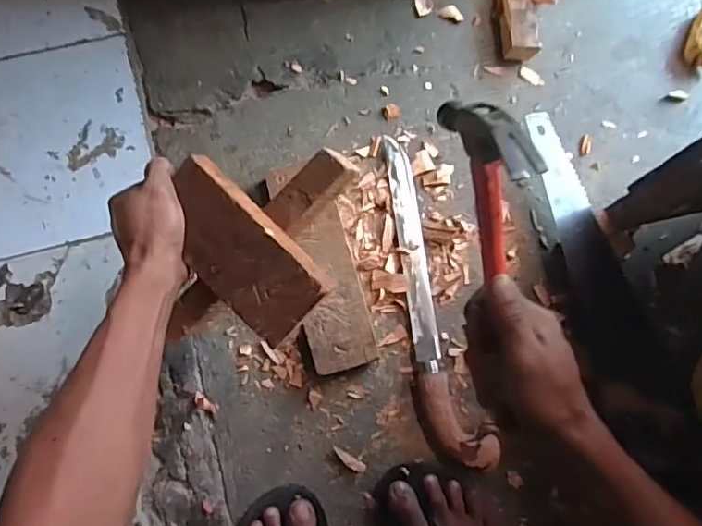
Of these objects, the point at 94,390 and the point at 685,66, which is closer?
the point at 94,390

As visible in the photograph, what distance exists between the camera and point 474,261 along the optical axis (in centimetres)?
70.3

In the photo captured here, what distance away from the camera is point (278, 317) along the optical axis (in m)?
0.466

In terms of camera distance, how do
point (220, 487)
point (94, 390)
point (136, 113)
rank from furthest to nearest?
point (136, 113), point (220, 487), point (94, 390)

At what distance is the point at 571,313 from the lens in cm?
68.8

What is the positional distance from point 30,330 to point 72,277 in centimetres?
8.1

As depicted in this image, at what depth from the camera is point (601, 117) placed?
0.767 m

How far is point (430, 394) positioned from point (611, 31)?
587 mm

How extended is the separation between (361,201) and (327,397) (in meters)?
0.258

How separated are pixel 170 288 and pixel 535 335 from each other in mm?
290

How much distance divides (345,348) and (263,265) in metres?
0.218

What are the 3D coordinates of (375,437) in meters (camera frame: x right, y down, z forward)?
(0.028, 0.212, 0.649)

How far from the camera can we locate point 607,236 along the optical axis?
698 mm

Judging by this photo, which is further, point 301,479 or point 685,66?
point 685,66

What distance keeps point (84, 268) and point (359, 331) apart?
0.359m

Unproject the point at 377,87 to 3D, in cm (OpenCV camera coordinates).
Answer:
(3.6, -24.8, 75.6)

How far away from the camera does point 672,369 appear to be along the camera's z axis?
676 millimetres

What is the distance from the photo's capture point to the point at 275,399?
25.58 inches

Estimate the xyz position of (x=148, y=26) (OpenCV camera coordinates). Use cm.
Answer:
(-29.7, -34.6, 75.7)

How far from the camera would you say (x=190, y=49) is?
29.88 inches

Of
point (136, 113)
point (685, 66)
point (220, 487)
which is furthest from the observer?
point (685, 66)

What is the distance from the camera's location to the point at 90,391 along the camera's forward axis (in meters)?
0.363

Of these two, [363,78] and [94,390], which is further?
[363,78]
